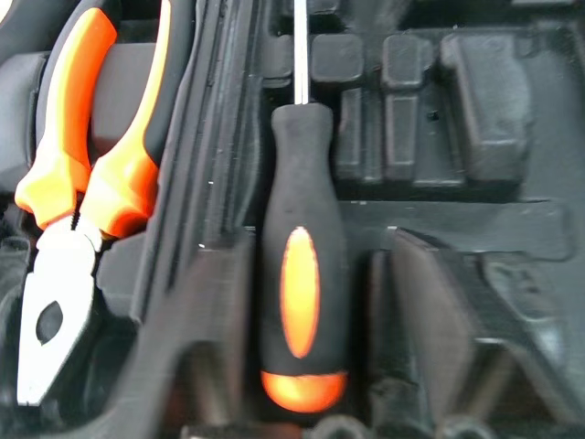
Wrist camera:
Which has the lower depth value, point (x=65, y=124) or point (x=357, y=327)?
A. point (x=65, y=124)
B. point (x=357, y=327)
B
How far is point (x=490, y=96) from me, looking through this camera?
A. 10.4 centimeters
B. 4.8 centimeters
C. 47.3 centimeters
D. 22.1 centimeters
A
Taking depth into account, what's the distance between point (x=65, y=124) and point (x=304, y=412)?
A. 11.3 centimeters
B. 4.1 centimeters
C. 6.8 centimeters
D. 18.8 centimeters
A
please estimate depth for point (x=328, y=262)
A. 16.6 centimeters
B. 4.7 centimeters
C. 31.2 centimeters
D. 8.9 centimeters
D
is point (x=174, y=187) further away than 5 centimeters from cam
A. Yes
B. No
A
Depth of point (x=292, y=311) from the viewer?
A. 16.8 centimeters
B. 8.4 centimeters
B
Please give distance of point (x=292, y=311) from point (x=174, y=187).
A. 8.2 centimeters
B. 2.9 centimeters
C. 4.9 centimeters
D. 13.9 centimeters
C
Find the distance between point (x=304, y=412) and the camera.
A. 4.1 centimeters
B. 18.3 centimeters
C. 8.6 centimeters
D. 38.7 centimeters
C
